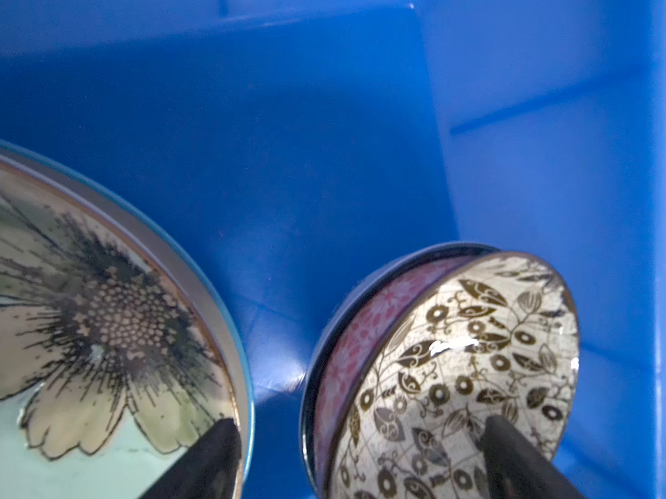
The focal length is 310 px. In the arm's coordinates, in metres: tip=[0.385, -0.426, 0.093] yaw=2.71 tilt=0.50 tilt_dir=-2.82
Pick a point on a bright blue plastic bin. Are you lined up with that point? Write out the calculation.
Bright blue plastic bin: at (321, 133)
Where the gripper would land: (302, 351)
Offset right in the image ≈ 0.010 m
Offset up in the image ≈ 0.099 m
Image right, in the arm's axes = (cos(yaw), sin(yaw)) = (cos(2.71), sin(2.71)) = (-0.908, 0.418)
Image up, in the arm's axes = (-sin(yaw), cos(yaw)) = (-0.418, -0.908)
Move = offset right × image right + offset up × image up = 0.010 × (-0.908, 0.418) + 0.099 × (-0.418, -0.908) = (-0.050, -0.086) m
Goal = tip + move = (0.385, -0.426) + (-0.050, -0.086) = (0.335, -0.512) m
Distance to move = √((-0.050)² + (-0.086)²) = 0.099 m
Lined up (within 0.02 m)? 0.099 ≥ 0.02, so no
